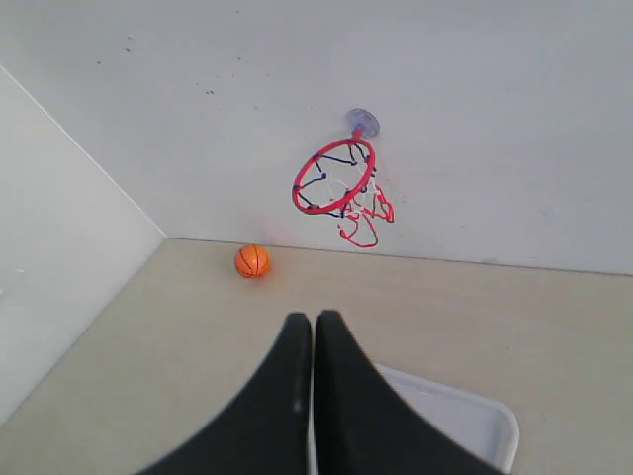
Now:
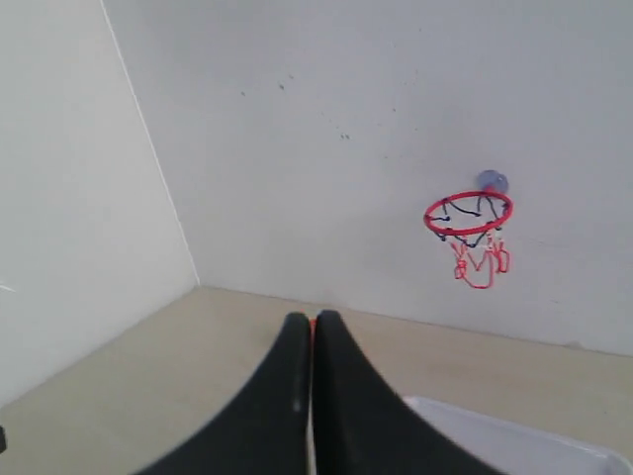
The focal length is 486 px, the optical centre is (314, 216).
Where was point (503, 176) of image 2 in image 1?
[370, 113]
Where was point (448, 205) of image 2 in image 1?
[321, 160]
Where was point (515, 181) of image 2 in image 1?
[381, 119]
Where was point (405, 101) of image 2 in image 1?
[242, 48]
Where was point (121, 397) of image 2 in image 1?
[104, 384]
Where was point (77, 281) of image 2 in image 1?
[39, 281]
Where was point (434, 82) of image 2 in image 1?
[259, 24]
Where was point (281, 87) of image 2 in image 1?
[125, 50]
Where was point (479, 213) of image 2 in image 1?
[354, 162]
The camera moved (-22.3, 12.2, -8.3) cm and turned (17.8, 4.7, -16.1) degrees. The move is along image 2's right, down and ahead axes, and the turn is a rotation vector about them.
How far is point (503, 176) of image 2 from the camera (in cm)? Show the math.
In image 1: (370, 113)
Lens distortion: small
Without the rotation = (370, 113) rotated by (-17.8, -4.7, 16.1) degrees = (334, 278)
Parallax in x = 334 - 503 = -169 px
Pixels from centre = 334 - 314 = 20 px
Depth = (focal length * move right - pixels from centre * move ahead) / parallax = (486 * (-22.3) - 20 * (-8.3)) / (-169) = (-10837.8 - (-166)) / (-169) = -10671.8 / (-169) = 63.1 cm
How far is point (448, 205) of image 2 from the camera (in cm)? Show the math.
In image 1: (321, 160)
Lens distortion: small
Without the rotation = (321, 160) rotated by (-17.8, -4.7, 16.1) degrees = (275, 309)
Parallax in x = 275 - 448 = -173 px
Pixels from centre = 275 - 314 = -39 px
Depth = (focal length * move right - pixels from centre * move ahead) / parallax = (486 * (-22.3) - (-39) * (-8.3)) / (-173) = (-10837.8 - 323.7) / (-173) = -11161.5 / (-173) = 64.5 cm
